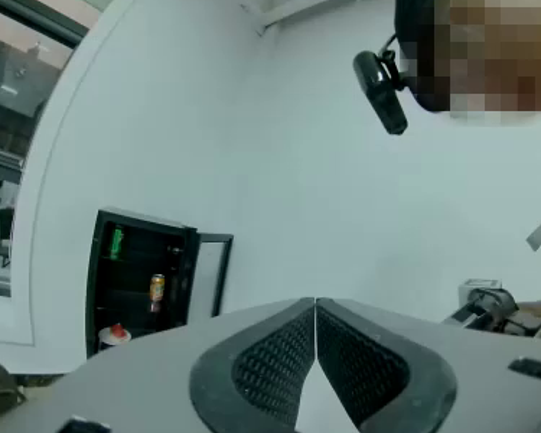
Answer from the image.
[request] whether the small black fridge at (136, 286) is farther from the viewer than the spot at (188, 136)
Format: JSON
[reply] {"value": false}
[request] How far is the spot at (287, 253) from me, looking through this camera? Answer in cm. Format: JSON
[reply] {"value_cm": 103.6}
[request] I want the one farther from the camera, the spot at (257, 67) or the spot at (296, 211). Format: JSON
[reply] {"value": "spot at (257, 67)"}
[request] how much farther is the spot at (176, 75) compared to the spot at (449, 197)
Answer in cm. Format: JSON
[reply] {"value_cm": 40.5}
